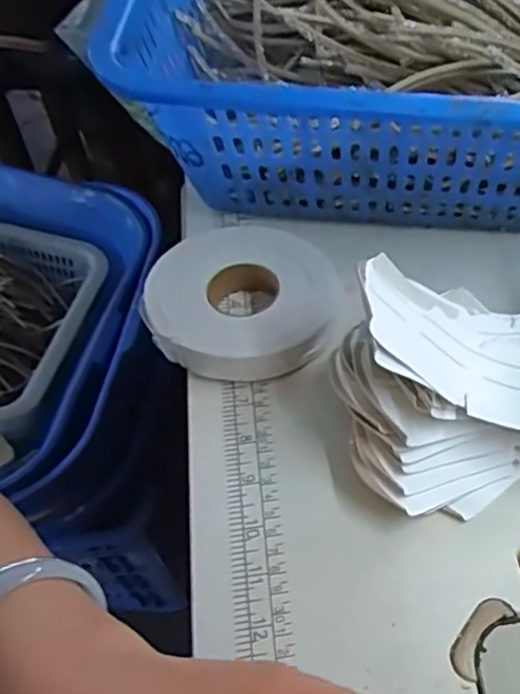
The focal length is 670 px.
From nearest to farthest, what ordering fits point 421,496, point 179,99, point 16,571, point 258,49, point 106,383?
point 16,571, point 421,496, point 179,99, point 258,49, point 106,383

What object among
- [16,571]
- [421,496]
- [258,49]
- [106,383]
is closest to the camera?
[16,571]

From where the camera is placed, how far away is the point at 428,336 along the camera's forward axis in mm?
325

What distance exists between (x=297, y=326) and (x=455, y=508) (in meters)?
0.133

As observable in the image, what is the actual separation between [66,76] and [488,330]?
102.3 cm

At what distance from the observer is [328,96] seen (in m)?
0.363

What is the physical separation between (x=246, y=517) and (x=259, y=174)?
0.700ft

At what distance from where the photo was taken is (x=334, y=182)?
43.4 centimetres

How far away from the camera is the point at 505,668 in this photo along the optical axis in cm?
26.5

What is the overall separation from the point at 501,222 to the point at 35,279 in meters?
0.716

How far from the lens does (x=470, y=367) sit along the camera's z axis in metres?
0.327

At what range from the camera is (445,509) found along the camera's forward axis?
31.9 cm

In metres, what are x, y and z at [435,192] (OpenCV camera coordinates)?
(0.114, -0.095, 0.423)

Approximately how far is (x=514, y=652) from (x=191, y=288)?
268 millimetres

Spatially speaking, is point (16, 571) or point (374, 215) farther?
point (374, 215)

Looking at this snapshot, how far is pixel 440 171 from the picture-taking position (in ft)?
1.334

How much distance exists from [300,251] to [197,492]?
6.50 inches

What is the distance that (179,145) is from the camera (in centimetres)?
42.1

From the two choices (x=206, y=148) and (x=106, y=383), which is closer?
(x=206, y=148)

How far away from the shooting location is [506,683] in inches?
10.25

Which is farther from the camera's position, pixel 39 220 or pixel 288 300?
pixel 39 220

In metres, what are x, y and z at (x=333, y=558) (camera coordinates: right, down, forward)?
(0.037, 0.104, 0.313)

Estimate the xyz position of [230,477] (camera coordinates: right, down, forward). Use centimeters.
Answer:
(-1.3, 7.0, 35.1)
